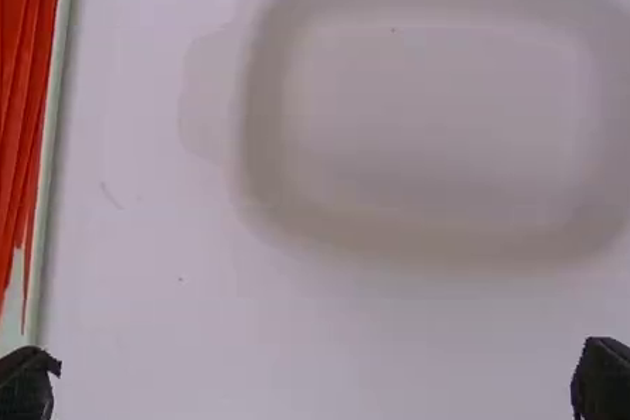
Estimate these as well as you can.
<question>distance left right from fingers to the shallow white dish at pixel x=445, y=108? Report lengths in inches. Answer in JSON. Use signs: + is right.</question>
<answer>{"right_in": 2.6}</answer>
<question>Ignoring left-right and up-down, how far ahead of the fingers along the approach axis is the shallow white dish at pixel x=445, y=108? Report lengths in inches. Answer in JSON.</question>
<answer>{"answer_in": 7.8}</answer>
